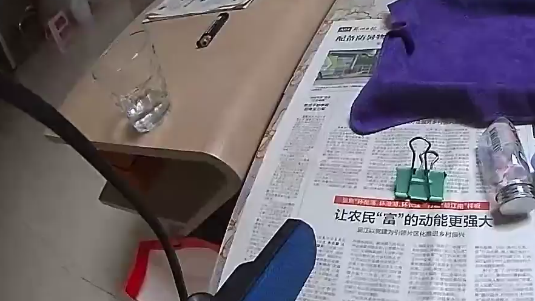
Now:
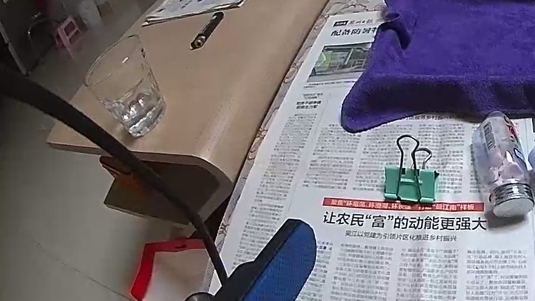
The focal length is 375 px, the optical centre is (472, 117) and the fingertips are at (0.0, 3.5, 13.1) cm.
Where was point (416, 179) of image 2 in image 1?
[426, 179]
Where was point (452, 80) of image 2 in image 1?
[459, 87]
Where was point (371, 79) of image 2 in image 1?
[379, 84]
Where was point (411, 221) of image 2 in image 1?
[421, 218]
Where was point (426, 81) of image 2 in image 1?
[434, 87]
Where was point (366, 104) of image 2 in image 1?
[375, 108]
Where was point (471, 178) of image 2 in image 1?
[477, 179]
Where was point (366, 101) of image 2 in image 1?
[375, 105]
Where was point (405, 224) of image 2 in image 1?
[415, 221]
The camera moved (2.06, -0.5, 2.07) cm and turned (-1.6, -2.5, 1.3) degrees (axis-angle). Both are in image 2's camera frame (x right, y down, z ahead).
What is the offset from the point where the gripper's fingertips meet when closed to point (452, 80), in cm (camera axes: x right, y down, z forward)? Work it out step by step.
Match in image 1: (459, 87)
Lens distortion: small
Corrected for the turn = (459, 87) rotated by (1.6, 2.5, -1.3) degrees = (475, 77)
Shift in x = 475 - 452 = 23 px
Pixels from centre = 475 - 472 = 3 px
Depth = (focal length × move right - pixels from centre × move ahead) / shift = (375 × 2.06 - 3 × 2.07) / 23 = (772.5 - 6.21) / 23 = 766.29 / 23 = 33.3 cm
Right of the camera = (x - centre x) × depth / focal length = (452 - 472) × 33.3 / 375 = -1.8 cm
Down from the camera = (y - centre y) × depth / focal length = (80 - 117) × 33.3 / 375 = -3.3 cm
Offset = (right, down, depth) - fingertips = (-1.8, -3.3, 33.3) - (0.0, 3.5, 13.1) = (-1.8, -6.8, 20.2) cm
Would the fingertips close on that exact spot? no
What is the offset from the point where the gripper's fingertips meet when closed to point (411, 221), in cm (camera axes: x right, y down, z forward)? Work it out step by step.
Match in image 1: (421, 218)
Lens distortion: small
Corrected for the turn = (421, 218) rotated by (1.6, 2.5, -1.3) degrees = (440, 207)
Shift in x = 440 - 411 = 29 px
Pixels from centre = 440 - 472 = -32 px
Depth = (focal length × move right - pixels from centre × move ahead) / shift = (375 × 2.06 - (-32) × 2.07) / 29 = (772.5 - (-66.24)) / 29 = 838.74 / 29 = 28.9 cm
Right of the camera ≈ -4.9 cm
Down from the camera ≈ 8.3 cm
Offset = (right, down, depth) - fingertips = (-4.9, 8.3, 28.9) - (0.0, 3.5, 13.1) = (-4.9, 4.8, 15.8) cm
Would the fingertips close on that exact spot? no
